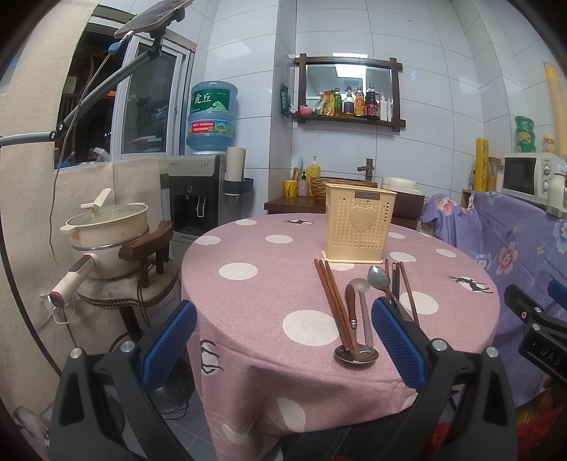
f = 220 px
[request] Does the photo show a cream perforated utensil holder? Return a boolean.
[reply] True
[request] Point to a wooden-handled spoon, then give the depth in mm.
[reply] [366, 356], 188mm
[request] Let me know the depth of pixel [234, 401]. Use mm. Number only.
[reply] 236
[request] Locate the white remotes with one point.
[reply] Not found
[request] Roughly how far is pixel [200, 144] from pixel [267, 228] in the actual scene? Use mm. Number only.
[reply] 663
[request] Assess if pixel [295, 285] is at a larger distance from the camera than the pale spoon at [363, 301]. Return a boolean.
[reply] True
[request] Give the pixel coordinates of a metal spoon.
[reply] [379, 278]
